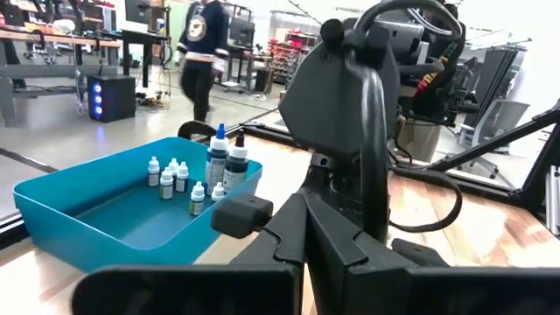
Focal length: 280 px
How far away from the viewer does the spot at <88, 17> sit, in feet?
Answer:
approximately 9ft
Between the spot at <185, 155> and the spot at <475, 176>, what's closest to the camera?
Answer:
the spot at <185, 155>
What's the distance from my viewpoint to the spot at <219, 89>, in feet?
Answer:
approximately 15ft
Give me the range from the camera to the spot at <150, 131>. Give it in feet.
Answer:
approximately 10ft
